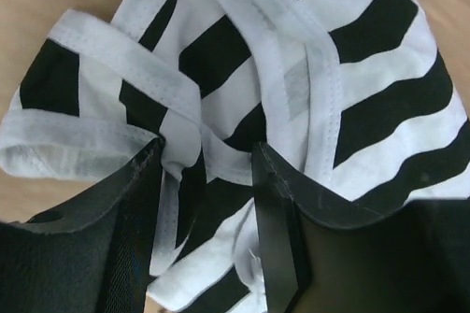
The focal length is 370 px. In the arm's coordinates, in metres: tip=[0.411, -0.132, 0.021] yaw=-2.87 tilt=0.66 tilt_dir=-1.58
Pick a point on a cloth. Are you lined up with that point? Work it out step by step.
Cloth: at (274, 27)
Where the gripper would land, going straight down: (209, 149)
Offset right in the image ≈ 0.022 m
Offset up in the image ≈ 0.049 m
Image right, in the arm's axes = (cos(yaw), sin(yaw)) = (cos(-2.87), sin(-2.87)) = (-0.963, -0.268)
Image up, in the arm's axes = (-sin(yaw), cos(yaw)) = (0.268, -0.963)
Move = offset right · image right + offset up · image up = 0.022 · (-0.963, -0.268) + 0.049 · (0.268, -0.963) = (-0.008, -0.053) m
New position = tip + move = (0.411, -0.132) + (-0.008, -0.053) = (0.403, -0.185) m
Length of the move = √((-0.008)² + (-0.053)²) = 0.054 m
Lined up (within 0.02 m)? 0.054 ≥ 0.02, so no
